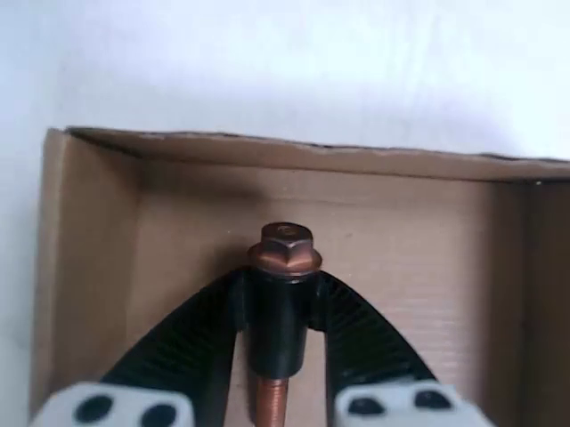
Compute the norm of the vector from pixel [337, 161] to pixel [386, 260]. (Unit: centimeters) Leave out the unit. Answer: 4.7
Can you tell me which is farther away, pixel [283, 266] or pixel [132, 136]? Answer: pixel [283, 266]
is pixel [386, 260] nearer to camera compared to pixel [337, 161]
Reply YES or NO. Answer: NO.
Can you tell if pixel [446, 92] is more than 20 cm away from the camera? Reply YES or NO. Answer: NO.
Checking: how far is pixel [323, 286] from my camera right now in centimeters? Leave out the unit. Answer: 12.0
